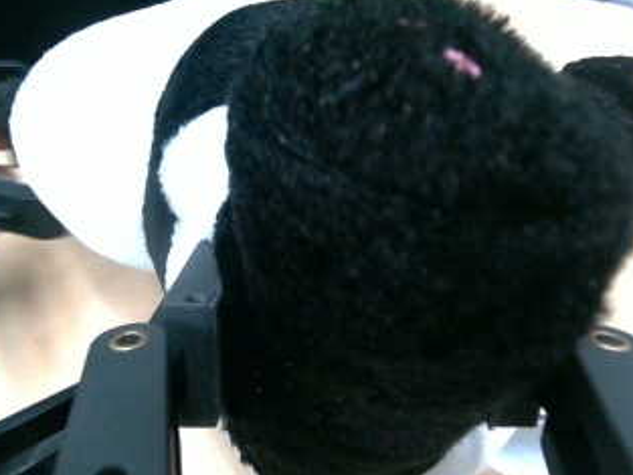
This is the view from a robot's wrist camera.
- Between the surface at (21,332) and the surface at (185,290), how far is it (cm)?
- roughly 28.2 centimetres
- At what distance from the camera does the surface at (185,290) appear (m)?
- About 0.073 metres from the camera.
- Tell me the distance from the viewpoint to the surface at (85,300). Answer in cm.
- 29.0 centimetres, roughly.
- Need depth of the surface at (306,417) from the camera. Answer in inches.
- The depth is 2.8 inches.
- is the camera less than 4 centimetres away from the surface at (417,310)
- No.
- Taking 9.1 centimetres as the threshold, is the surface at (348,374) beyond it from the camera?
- No.
